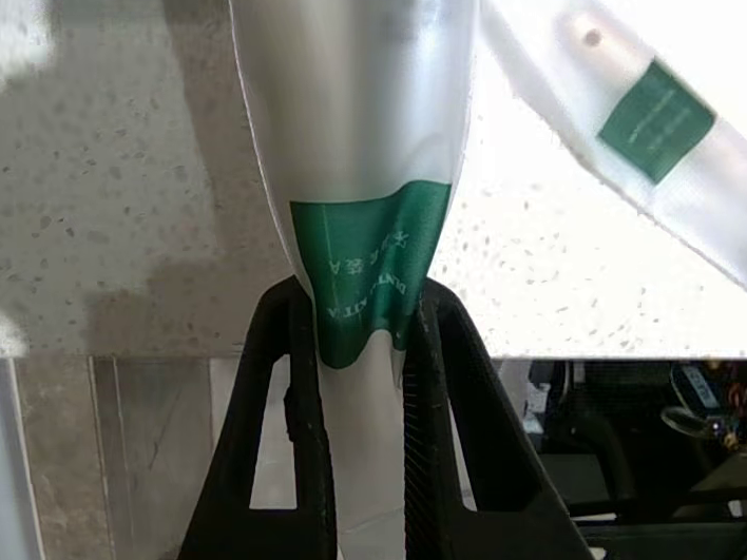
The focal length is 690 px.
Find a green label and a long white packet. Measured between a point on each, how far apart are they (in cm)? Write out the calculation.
Green label: pixel (367, 240), depth ≈ 10.9 cm
Long white packet: pixel (649, 137), depth ≈ 21.3 cm
Offset in the image plane ≈ 10.8 cm
Depth offset = 21.3 - 10.9 = 10.4 cm
Straight-line distance = √(offset in the image plane² + depth offset²) = √(10.8² + 10.4²) = 15.0 cm
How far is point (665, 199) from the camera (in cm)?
22.1
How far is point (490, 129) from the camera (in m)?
0.223
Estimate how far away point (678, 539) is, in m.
0.371
